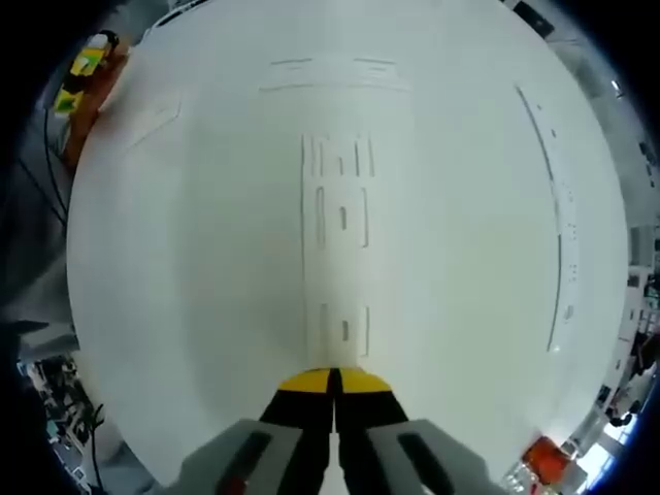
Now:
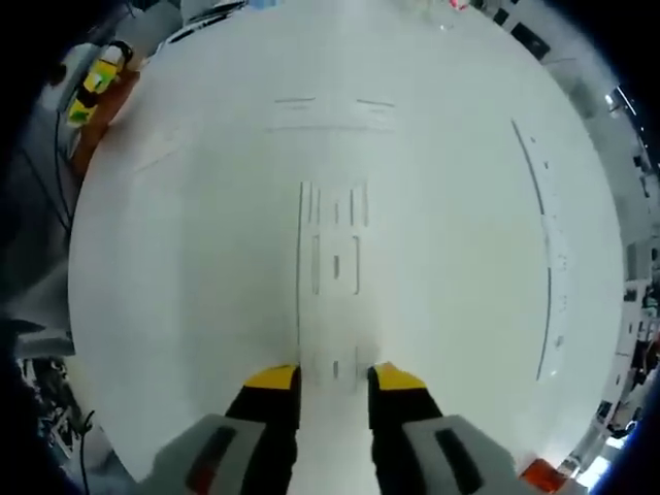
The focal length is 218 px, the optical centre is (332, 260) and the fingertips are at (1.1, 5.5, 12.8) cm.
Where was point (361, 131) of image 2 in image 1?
[362, 86]
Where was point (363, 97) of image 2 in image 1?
[363, 55]
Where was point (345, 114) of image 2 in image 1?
[345, 71]
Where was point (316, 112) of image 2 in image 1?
[313, 70]
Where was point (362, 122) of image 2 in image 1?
[362, 78]
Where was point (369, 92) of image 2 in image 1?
[369, 50]
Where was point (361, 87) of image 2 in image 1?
[360, 43]
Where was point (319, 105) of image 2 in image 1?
[316, 63]
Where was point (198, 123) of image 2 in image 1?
[192, 92]
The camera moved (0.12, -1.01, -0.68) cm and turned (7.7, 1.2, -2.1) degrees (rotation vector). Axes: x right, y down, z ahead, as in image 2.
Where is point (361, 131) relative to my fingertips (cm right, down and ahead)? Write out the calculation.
Match in image 1: (362, 86)
Lens distortion: too large to triangulate
Depth ≈ 13.3 cm
Right of the camera ≈ 2.1 cm
Down from the camera ≈ -9.1 cm
From the fingertips = (right, down, depth) - fingertips = (2.1, -9.1, 13.3) - (1.1, 5.5, 12.8) = (1.0, -14.6, 0.5) cm
Between the fingers? no
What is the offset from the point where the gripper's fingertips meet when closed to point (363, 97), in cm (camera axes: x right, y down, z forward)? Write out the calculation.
Match in image 1: (363, 55)
Lens distortion: too large to triangulate
Depth ≈ 13.8 cm
Right of the camera ≈ 2.5 cm
Down from the camera ≈ -13.2 cm
From the fingertips = (right, down, depth) - fingertips = (2.5, -13.2, 13.8) - (1.1, 5.5, 12.8) = (1.4, -18.7, 1.0) cm
Between the fingers? no
